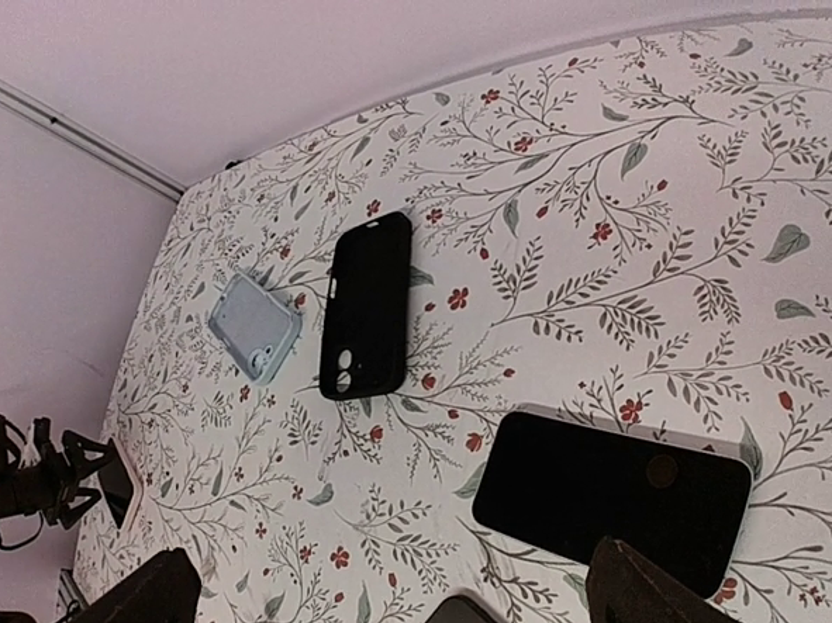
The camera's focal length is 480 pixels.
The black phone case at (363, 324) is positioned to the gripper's left.
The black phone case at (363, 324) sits 0.37 m from the camera.
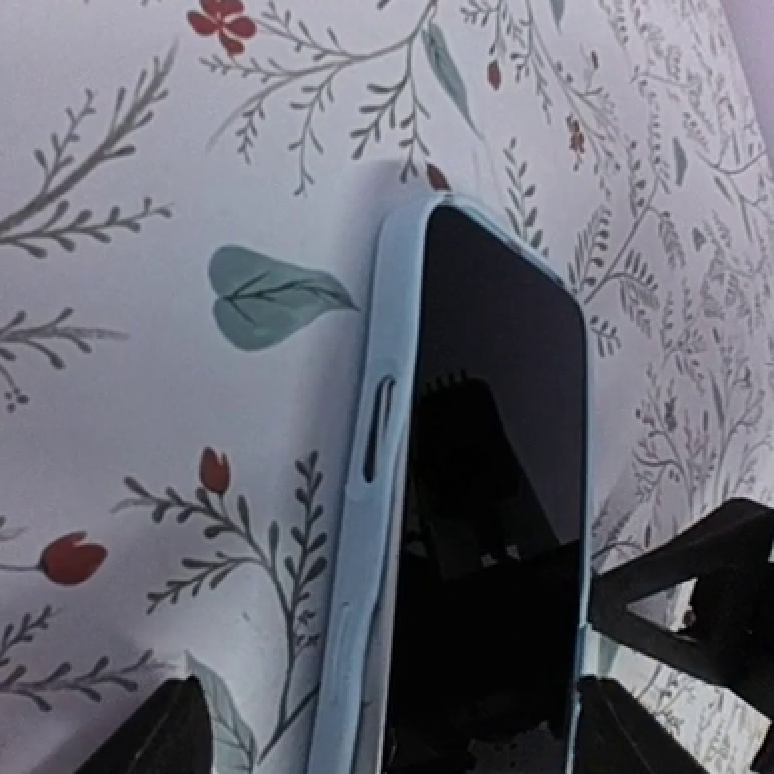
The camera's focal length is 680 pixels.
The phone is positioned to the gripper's right.
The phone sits 0.12 m from the camera.
